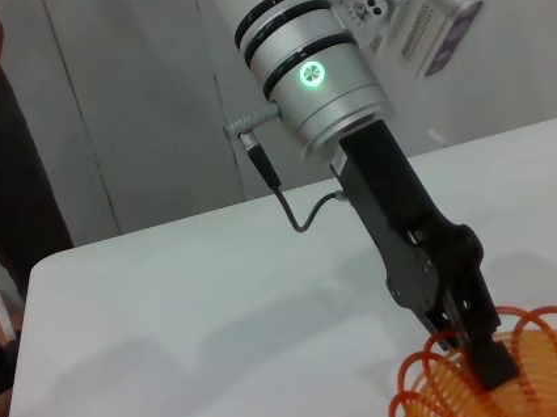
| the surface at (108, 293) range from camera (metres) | 0.676 |
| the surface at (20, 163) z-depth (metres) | 1.404 |
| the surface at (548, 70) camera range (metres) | 1.050 |
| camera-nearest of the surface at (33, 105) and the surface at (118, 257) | surface at (118, 257) |
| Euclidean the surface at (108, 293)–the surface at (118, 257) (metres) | 0.063 |
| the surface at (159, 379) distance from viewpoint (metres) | 0.553 |
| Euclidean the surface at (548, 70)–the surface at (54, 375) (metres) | 0.760 |
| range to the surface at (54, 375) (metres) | 0.577 |
